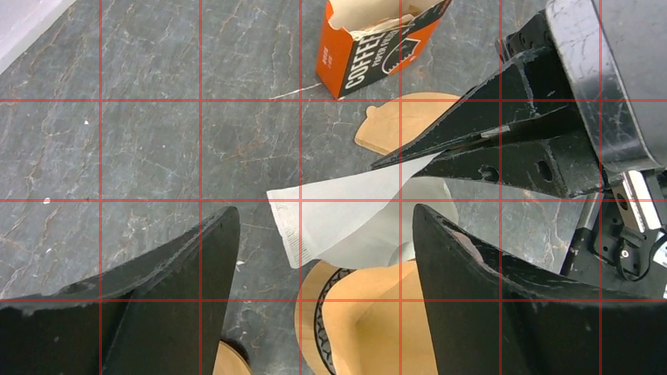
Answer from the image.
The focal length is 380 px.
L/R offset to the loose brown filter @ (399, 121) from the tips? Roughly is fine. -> right by 9 cm
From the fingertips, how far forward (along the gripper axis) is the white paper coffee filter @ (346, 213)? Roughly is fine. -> 2 cm
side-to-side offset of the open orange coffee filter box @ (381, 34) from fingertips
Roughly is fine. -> right by 6 cm
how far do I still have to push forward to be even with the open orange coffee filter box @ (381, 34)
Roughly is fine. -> 26 cm
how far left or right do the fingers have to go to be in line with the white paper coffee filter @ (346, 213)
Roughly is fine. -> right by 1 cm
